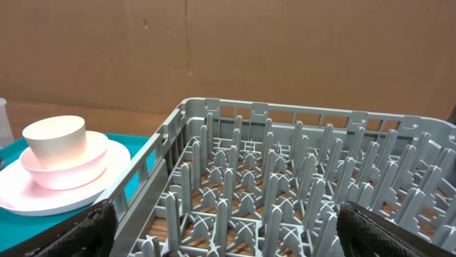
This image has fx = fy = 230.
Question: How big is the gap between the gripper tips and the teal tray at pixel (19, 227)?
[A] 20 centimetres
[B] 34 centimetres
Answer: B

Question: Robot, how far forward along the tool axis is the dish rack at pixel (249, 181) from your fingertips?
[A] 11 centimetres
[B] 3 centimetres
[C] 22 centimetres
[D] 6 centimetres
Answer: C

